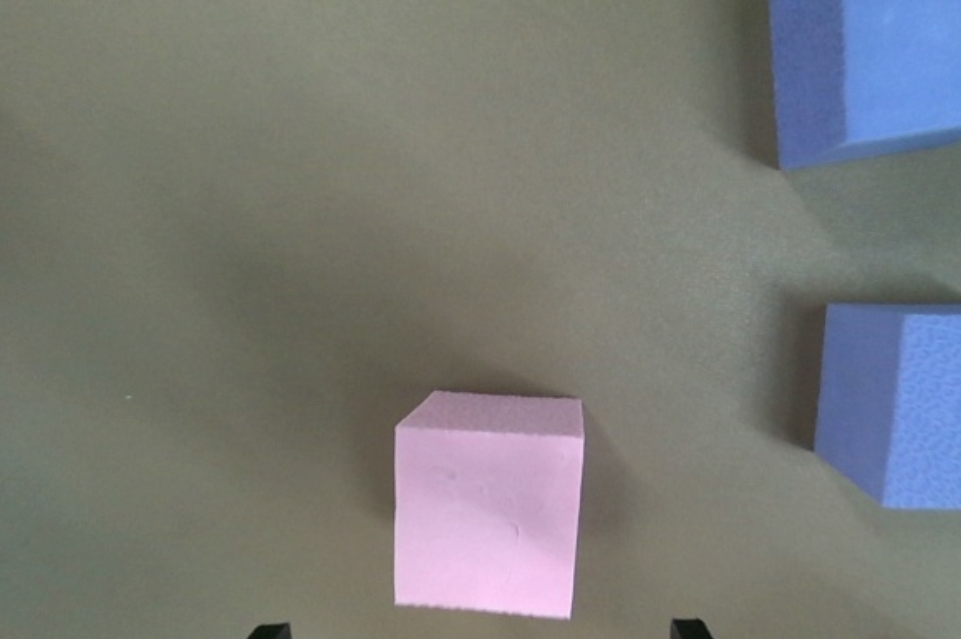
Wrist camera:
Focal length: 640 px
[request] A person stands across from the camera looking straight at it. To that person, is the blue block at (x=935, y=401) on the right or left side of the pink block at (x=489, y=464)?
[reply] Left.
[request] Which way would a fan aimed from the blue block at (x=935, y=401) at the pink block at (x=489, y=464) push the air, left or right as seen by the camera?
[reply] Left.
